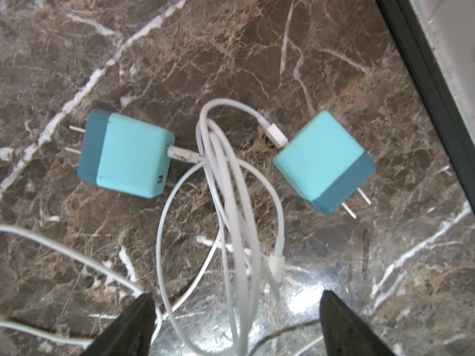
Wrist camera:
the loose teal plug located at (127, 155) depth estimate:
124 mm
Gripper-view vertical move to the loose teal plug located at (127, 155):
Up
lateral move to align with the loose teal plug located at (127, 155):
Left by 64 mm
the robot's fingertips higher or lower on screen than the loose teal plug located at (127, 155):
Lower
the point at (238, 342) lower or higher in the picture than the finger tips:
Lower
